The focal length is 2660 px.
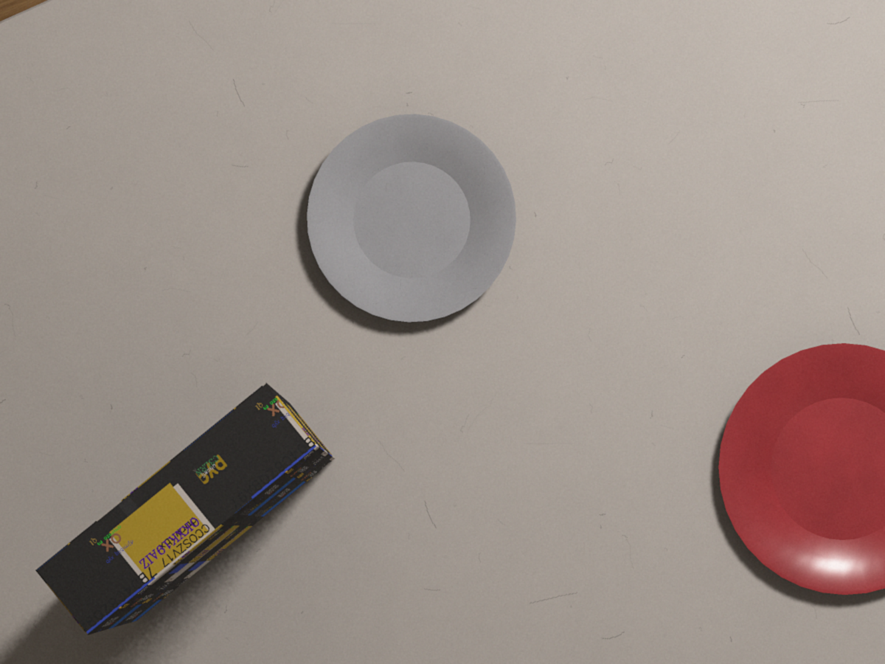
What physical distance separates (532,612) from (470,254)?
0.28 metres

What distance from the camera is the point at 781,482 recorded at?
2.05 m

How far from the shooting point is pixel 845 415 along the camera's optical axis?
205.7 centimetres

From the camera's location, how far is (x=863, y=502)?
6.731ft

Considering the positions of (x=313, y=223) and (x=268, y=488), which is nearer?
(x=268, y=488)

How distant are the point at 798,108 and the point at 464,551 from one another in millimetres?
433

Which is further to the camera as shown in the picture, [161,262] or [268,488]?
[161,262]

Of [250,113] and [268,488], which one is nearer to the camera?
[268,488]

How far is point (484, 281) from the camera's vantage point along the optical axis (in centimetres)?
205.1

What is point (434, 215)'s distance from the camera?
2.07 meters

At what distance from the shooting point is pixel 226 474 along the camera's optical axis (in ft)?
5.79

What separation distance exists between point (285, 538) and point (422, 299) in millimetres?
213

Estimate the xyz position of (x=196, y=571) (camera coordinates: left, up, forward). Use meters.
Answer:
(0.189, -0.184, 2.044)

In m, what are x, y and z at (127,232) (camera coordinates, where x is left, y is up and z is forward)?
(0.245, 0.078, 2.071)

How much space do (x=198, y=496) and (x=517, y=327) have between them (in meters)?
0.39

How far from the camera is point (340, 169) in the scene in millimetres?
2060

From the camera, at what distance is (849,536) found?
205.0 cm

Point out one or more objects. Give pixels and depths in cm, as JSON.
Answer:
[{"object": "plate", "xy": [411, 218], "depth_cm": 206.8}]
